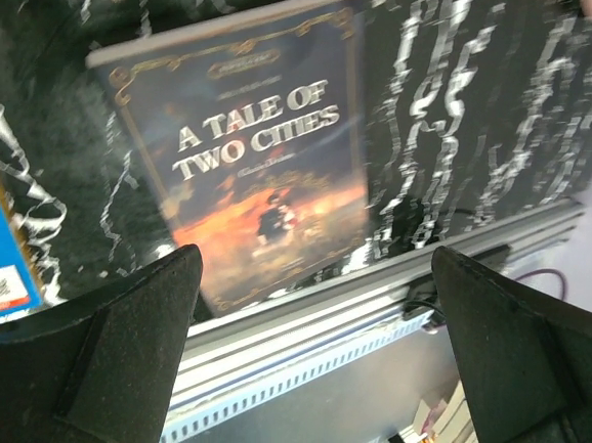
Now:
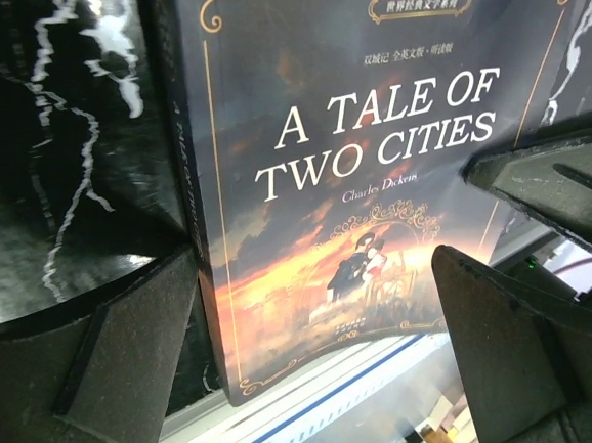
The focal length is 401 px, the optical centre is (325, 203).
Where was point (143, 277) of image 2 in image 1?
on the gripper
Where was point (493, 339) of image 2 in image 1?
on the gripper
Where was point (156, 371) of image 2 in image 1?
on the gripper
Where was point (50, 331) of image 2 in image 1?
on the gripper
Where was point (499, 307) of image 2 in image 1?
on the gripper
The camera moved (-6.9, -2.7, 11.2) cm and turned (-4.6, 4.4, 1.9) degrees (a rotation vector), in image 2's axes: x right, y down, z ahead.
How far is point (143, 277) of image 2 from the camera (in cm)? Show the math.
Same point in image 1: it moves with the camera, so can't triangulate
Depth ~ 10.8 cm
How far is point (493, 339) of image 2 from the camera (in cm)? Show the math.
Same point in image 1: it moves with the camera, so can't triangulate
Depth ~ 10.4 cm
